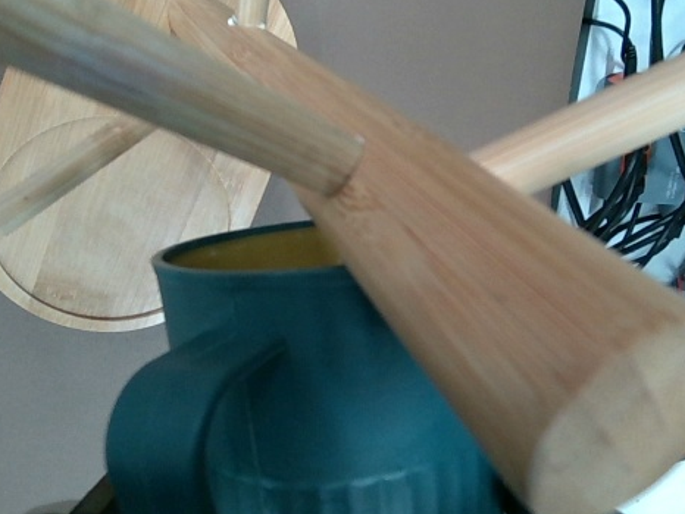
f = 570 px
(1) What's the fingertip-to-target distance if the target is the teal cup? Roughly is fine.
Solution: 76 mm
